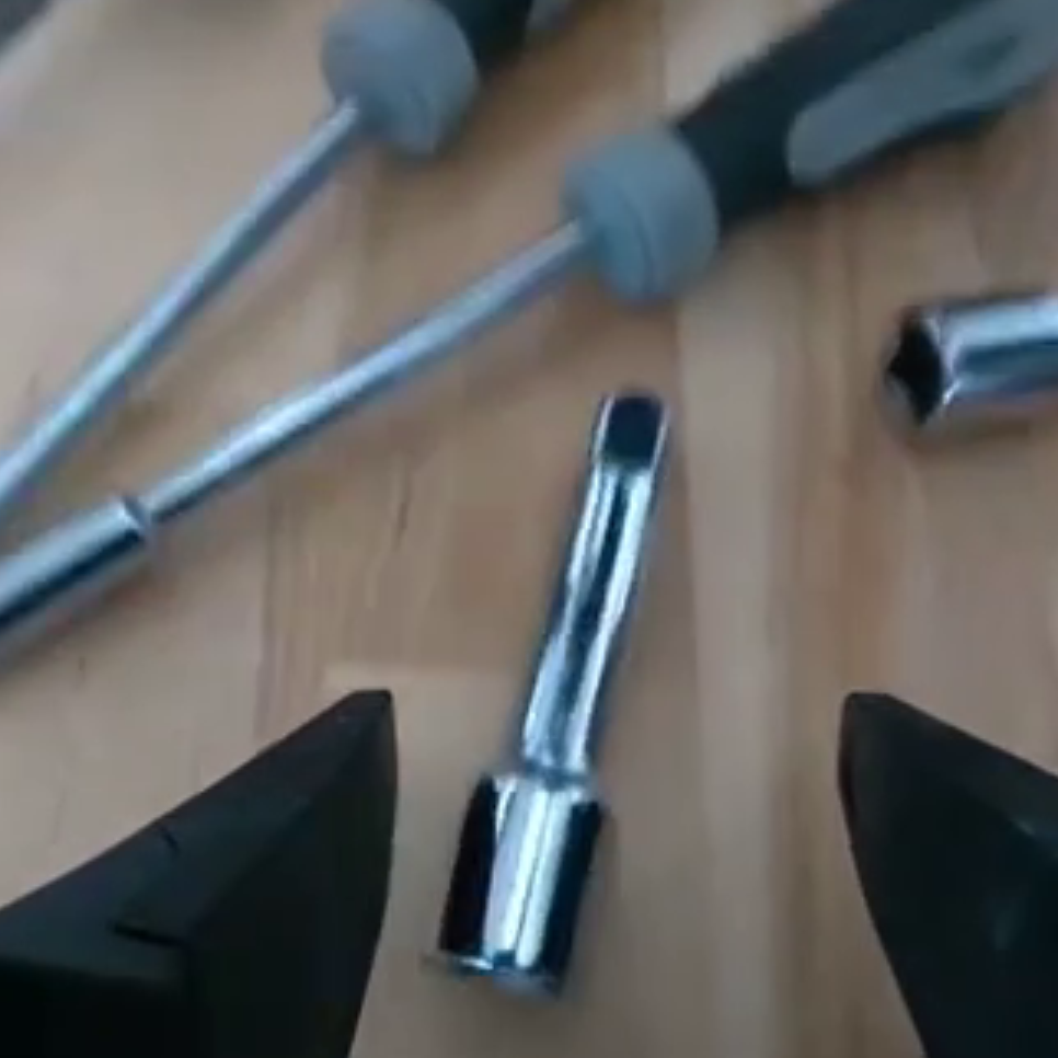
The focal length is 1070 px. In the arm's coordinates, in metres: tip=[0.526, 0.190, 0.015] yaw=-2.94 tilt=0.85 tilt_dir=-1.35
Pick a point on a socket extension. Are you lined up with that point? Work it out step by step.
Socket extension: pixel (560, 704)
Spot straight below the gripper: (620, 763)
Error right in the image ≈ -0.006 m
Error up in the image ≈ 0.003 m
Image right, in the arm's axes = (cos(yaw), sin(yaw)) = (cos(-2.94), sin(-2.94)) = (-0.980, -0.200)
Image up, in the arm's axes = (-sin(yaw), cos(yaw)) = (0.200, -0.980)
Move = error right × image right + error up × image up = -0.006 × (-0.980, -0.200) + 0.003 × (0.200, -0.980) = (0.006, -0.002) m
New position = tip + move = (0.526, 0.190) + (0.006, -0.002) = (0.532, 0.188) m
Distance to move = √(0.006² + (-0.002)²) = 0.006 m
Lined up (within 0.02 m)? 0.006 < 0.02, so yes
